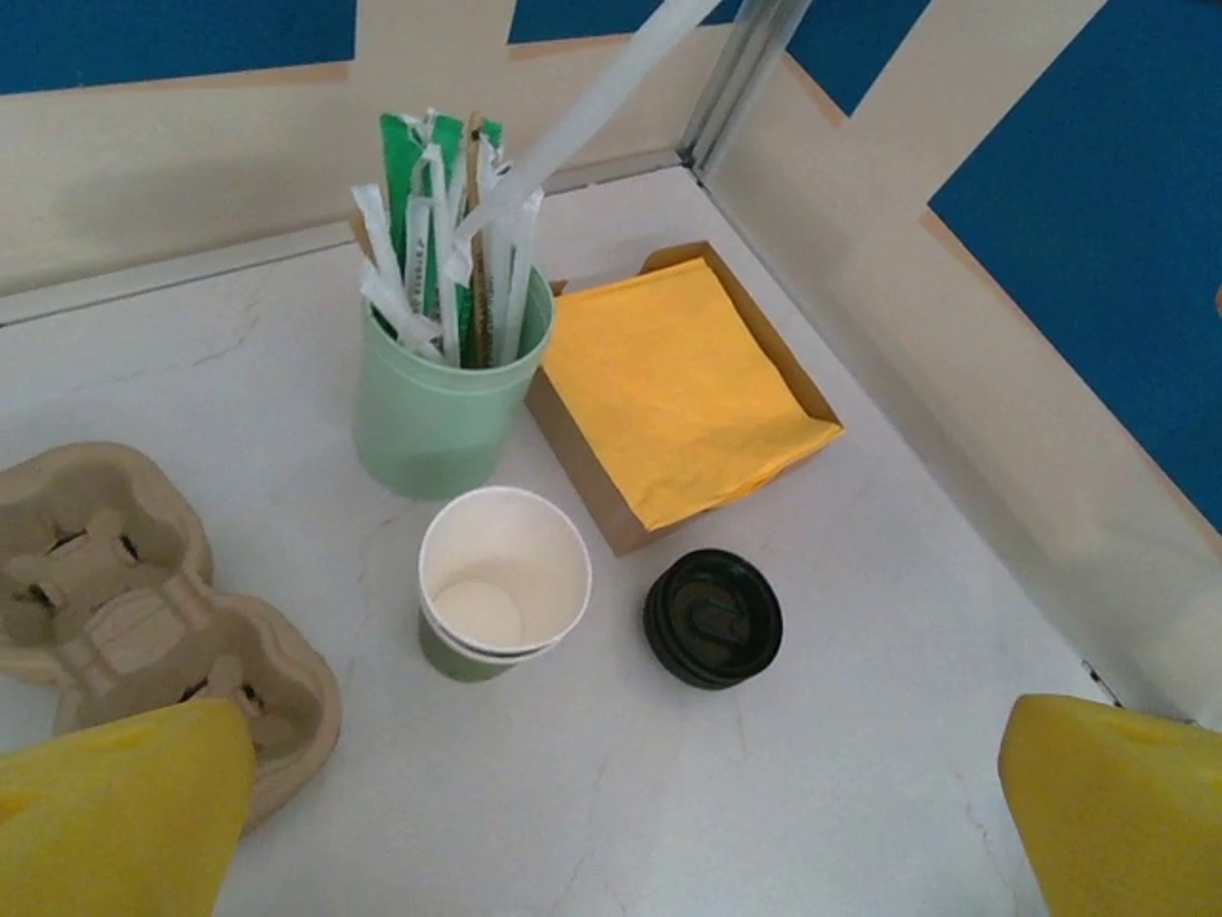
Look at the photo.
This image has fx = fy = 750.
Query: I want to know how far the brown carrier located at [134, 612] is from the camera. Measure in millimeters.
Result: around 355 millimeters
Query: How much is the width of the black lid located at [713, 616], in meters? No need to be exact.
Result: around 0.09 meters
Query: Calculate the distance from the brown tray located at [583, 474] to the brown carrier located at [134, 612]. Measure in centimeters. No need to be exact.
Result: around 28 centimeters
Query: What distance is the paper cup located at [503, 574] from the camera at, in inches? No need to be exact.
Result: around 18 inches
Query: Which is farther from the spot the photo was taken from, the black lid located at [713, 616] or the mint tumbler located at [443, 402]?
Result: the black lid
